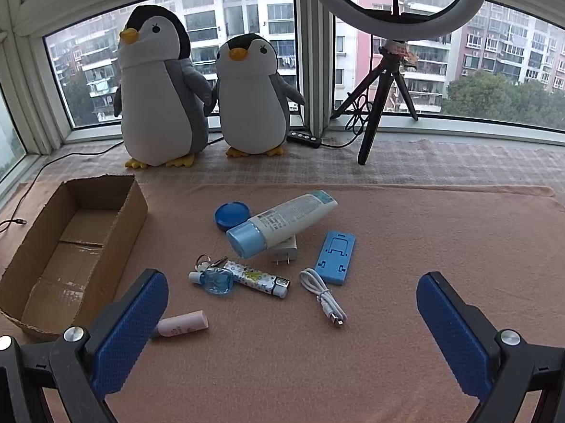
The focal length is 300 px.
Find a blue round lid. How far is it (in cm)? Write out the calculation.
Pixel: (232, 213)
Edge pixels: (215, 222), (247, 206)
Span in pixels = √((247 - 215)² + (222 - 206)²) = 36 px
Physical span ≈ 5.1 cm
Depth = focal length · physical span / span in pixels = 300 · 5.1 / 36 = 42.5 cm
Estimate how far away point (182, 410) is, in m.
0.213
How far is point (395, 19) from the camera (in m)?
0.368
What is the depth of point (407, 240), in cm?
37.0
